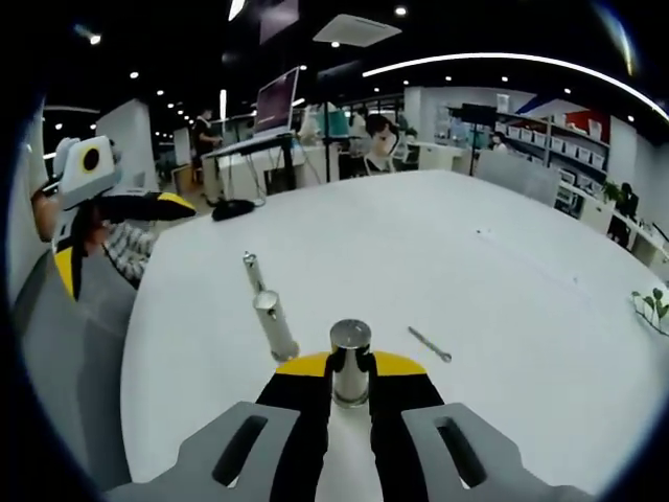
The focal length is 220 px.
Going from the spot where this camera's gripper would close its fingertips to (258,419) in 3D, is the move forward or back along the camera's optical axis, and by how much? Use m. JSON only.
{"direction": "back", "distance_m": 0.077}

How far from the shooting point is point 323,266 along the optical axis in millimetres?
288

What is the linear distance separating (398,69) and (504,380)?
6.138m

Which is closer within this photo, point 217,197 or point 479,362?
point 479,362

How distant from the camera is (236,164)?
1.687m

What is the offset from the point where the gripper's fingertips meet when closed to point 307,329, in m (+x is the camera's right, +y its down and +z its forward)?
(-0.039, 0.008, 0.073)

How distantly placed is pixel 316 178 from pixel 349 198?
65.06 inches

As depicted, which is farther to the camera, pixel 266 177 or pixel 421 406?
pixel 266 177

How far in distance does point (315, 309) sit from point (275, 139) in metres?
0.593

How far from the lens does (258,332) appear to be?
194 mm

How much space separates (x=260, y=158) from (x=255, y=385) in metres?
2.017

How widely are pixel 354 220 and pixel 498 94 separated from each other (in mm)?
5376

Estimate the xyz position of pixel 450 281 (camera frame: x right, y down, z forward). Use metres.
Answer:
(0.127, 0.032, 0.249)

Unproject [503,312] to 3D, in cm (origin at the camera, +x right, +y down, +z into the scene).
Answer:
(17.6, 6.3, 19.6)

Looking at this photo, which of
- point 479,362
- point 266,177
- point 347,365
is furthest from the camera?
point 266,177

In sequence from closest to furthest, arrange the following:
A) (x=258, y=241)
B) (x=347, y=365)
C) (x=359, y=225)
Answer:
1. (x=347, y=365)
2. (x=258, y=241)
3. (x=359, y=225)

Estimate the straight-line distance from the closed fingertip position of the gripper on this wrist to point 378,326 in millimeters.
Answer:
79

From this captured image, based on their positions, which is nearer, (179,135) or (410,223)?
(410,223)

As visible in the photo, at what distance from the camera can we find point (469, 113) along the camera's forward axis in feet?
8.785

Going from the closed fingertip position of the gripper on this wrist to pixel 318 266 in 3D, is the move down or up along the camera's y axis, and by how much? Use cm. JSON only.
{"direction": "up", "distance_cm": 4.8}

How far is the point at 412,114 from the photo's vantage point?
478.1 cm

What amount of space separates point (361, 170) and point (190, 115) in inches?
194.98

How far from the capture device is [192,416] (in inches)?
4.28

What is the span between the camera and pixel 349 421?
0.123 metres

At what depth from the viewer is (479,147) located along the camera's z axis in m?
2.963

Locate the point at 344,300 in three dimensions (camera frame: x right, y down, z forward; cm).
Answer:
(-0.1, 4.7, 23.2)

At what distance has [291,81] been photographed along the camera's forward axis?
0.552 meters
